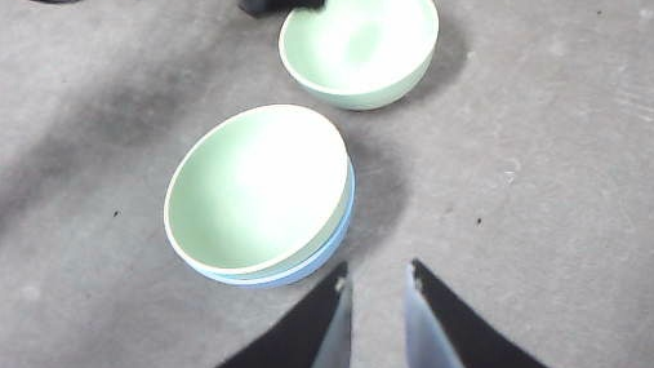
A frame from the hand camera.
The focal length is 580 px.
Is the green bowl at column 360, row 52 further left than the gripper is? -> Yes.
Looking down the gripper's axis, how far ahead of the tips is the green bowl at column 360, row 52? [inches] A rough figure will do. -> Approx. 17 inches.
